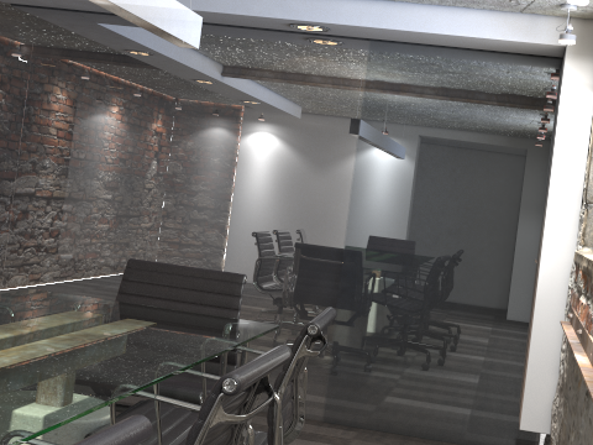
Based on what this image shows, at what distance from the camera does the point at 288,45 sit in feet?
19.0

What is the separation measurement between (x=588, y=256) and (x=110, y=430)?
9.73ft

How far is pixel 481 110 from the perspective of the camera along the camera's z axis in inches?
219

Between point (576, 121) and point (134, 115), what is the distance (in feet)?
7.76

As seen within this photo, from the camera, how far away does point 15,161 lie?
611cm

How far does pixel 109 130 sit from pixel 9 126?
0.59m

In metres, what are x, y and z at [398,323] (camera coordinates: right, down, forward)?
(0.53, 0.52, 5.66)

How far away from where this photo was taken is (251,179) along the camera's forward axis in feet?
19.2

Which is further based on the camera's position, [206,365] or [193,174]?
[193,174]

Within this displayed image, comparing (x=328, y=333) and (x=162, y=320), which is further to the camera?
(x=328, y=333)

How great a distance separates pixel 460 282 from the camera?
559 cm

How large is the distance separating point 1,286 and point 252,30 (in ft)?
6.50

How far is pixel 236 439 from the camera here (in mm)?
2410

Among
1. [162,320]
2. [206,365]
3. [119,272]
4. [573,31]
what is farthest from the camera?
[119,272]

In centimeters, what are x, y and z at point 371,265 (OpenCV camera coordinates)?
(39, 22, 569)

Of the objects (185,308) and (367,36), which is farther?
(367,36)

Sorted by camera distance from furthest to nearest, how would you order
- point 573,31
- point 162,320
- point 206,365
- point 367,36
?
point 367,36 > point 573,31 > point 206,365 > point 162,320

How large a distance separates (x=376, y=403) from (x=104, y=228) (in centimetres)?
174

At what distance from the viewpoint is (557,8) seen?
194 inches

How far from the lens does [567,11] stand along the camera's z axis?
4840 millimetres

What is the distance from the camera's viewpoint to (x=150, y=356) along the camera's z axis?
2809 mm

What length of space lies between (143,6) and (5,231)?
3.15 metres

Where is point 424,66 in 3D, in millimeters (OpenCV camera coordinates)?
(661, -809, 5627)
